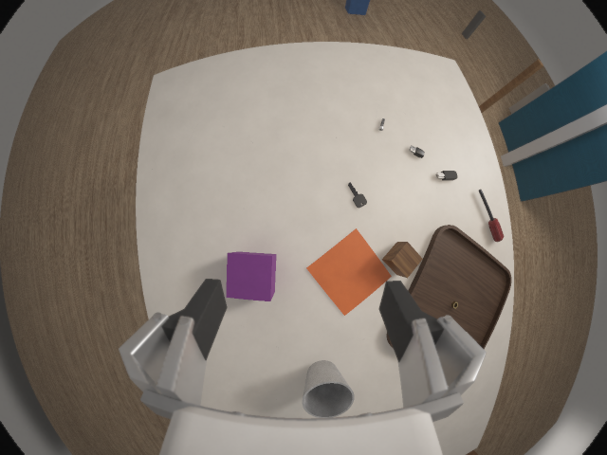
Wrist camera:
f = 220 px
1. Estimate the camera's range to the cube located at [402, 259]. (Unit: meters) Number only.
0.320
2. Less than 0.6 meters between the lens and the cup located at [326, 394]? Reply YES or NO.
YES
